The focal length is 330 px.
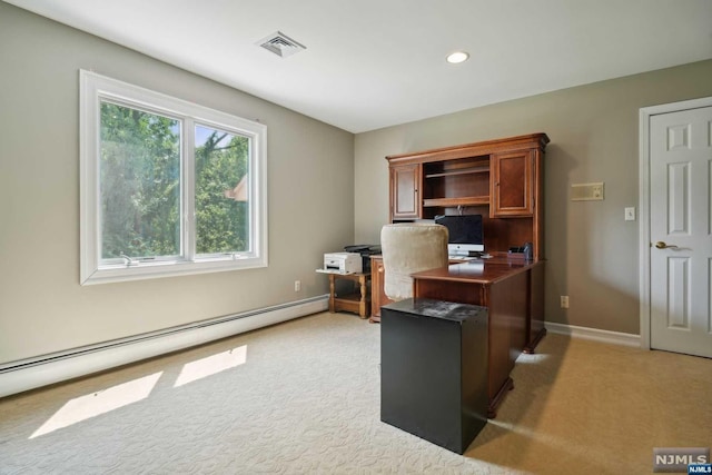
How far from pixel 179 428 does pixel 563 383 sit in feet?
8.20

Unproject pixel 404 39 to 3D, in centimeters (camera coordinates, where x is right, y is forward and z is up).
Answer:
(37, 254, 153)

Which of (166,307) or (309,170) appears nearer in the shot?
(166,307)

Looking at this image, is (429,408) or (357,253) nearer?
(429,408)

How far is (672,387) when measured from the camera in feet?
7.37

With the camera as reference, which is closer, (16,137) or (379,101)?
(16,137)

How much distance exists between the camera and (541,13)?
2.23 metres

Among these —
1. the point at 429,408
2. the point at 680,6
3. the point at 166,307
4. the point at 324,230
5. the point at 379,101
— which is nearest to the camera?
the point at 429,408

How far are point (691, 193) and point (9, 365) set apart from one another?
17.4 ft

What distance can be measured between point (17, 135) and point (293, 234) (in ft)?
8.19

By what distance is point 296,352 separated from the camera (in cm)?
296

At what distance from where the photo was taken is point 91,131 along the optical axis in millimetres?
2482

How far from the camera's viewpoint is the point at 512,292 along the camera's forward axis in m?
2.43

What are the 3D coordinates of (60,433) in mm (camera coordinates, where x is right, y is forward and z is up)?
(-1596, 1775, -1058)

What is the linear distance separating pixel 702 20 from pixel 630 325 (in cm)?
248

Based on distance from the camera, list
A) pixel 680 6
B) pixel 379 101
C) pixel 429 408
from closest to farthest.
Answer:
pixel 429 408, pixel 680 6, pixel 379 101

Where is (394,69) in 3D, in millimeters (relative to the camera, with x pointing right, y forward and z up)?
(352, 3012, 1539)

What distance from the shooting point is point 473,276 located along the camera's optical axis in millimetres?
2057

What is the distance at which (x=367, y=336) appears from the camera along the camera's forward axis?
341cm

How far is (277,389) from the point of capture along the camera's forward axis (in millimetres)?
2258

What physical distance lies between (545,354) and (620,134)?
219 cm

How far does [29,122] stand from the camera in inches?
87.4

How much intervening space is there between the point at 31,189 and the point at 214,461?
7.12 ft
